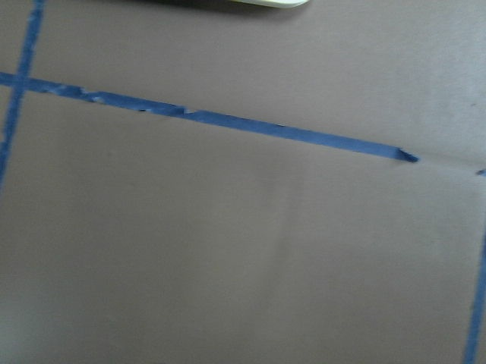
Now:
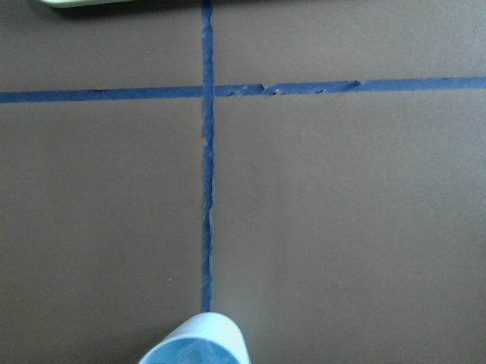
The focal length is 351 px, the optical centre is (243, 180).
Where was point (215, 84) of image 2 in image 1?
[30, 76]
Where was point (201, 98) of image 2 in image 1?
[10, 89]
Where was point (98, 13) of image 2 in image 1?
out of view
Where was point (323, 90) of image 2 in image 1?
[147, 110]
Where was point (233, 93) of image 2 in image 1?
[47, 91]
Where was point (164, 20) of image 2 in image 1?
out of view
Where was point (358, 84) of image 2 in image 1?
[185, 111]
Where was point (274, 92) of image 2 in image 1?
[93, 100]
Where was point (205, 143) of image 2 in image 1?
[2, 139]
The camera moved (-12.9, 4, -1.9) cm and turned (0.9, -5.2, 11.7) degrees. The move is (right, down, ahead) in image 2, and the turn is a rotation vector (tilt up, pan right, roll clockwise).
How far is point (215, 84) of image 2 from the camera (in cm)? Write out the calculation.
Match in image 1: (30, 76)
Lens distortion: small
Corrected for the turn = (30, 76) rotated by (-0.9, 5.2, -11.7) degrees = (57, 127)
Disparity in x = 57 − 215 = -158 px
Pixels from centre = 57 − 243 = -186 px
Depth = (focal length × move right − pixels from centre × move ahead) ÷ disparity = (351 × (-12.9) − (-186) × (-1.9)) ÷ (-158) = (-4527.9 − 353.4) ÷ (-158) = -4881.3 ÷ (-158) = 30.9 cm
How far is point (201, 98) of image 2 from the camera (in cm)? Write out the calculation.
Match in image 1: (10, 89)
Lens distortion: small
Corrected for the turn = (10, 89) rotated by (-0.9, 5.2, -11.7) degrees = (42, 143)
Disparity in x = 42 − 201 = -159 px
Pixels from centre = 42 − 243 = -201 px
Depth = (focal length × move right − pixels from centre × move ahead) ÷ disparity = (351 × (-12.9) − (-201) × (-1.9)) ÷ (-159) = (-4527.9 − 381.9) ÷ (-159) = -4909.8 ÷ (-159) = 30.9 cm
